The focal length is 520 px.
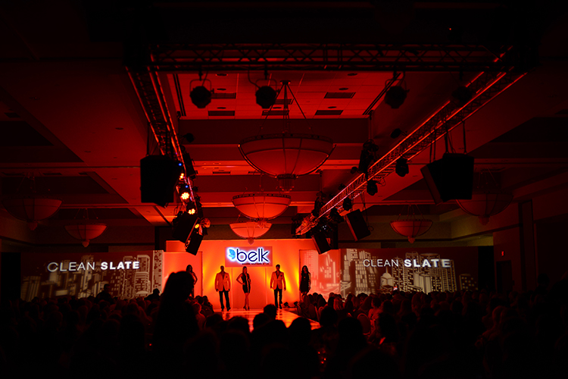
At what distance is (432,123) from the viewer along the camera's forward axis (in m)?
7.23

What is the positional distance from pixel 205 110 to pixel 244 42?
3.90 m

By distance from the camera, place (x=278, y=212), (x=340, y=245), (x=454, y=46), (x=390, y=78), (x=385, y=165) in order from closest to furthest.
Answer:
1. (x=454, y=46)
2. (x=390, y=78)
3. (x=385, y=165)
4. (x=278, y=212)
5. (x=340, y=245)

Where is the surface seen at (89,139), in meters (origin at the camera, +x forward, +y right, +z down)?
(8.26, -3.07, -0.78)

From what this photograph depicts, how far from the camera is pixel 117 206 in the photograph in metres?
15.9

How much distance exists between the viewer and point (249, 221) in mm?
17000

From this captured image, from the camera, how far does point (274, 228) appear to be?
22969mm

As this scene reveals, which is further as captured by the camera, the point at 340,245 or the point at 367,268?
the point at 340,245

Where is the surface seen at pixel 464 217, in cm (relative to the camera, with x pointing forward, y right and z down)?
(2155, 744, 117)

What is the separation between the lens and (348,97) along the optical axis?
8.21 meters

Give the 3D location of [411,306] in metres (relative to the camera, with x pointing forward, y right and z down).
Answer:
(8.94, 2.18, 2.00)

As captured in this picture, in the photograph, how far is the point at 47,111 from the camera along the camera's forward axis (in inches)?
266

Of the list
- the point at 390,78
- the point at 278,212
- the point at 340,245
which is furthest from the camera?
the point at 340,245

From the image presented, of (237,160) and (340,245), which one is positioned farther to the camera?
(340,245)

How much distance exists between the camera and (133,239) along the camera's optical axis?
2312 centimetres

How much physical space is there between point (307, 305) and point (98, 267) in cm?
989

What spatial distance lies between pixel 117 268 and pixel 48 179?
6.72 meters

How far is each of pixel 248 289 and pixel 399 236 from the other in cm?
765

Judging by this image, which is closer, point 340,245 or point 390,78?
point 390,78

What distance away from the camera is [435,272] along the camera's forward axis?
19344mm

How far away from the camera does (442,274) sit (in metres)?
19.3

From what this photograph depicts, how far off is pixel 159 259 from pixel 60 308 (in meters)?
12.4

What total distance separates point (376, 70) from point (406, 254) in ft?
50.9
